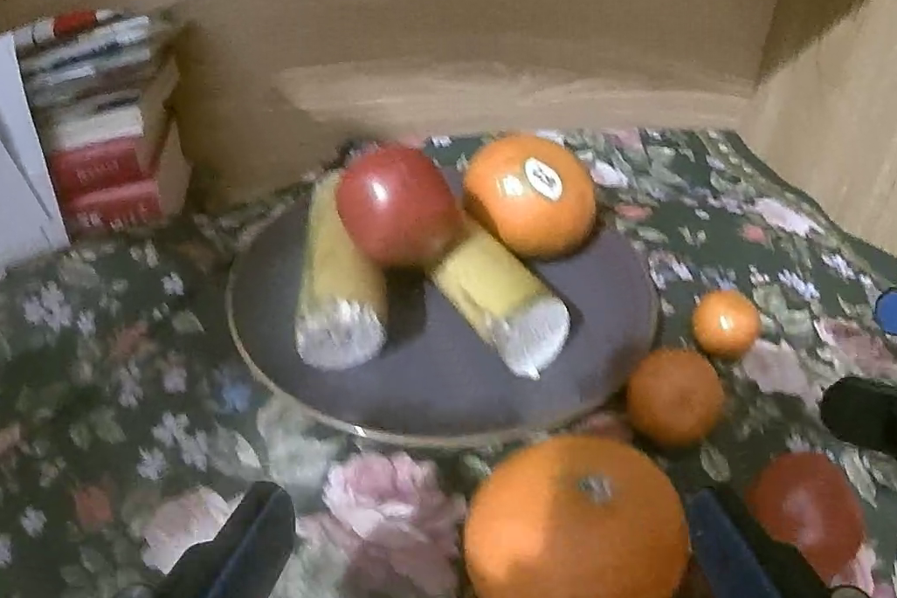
Is the red tomato near 397,209 less broad than 80 millimetres? Answer: yes
which way does the large orange near 577,527 need to move to get to the red tomato near 397,209? left or right? Answer: left
Which way in the image, up or down, should the robot move the large orange near 577,527 to put it at the red tomato near 397,209? Answer: up
The grey plate near 437,386 is fixed in place; which horizontal direction should the large orange near 577,527 be shifted to reach it? Answer: left
Is the red tomato near 397,209 farther from the camera than the large orange near 577,527? Answer farther if so, closer if not. Answer: farther
In the image, to move the grey plate near 437,386 to the red tomato near 397,209, is the direction down or up? Answer: up
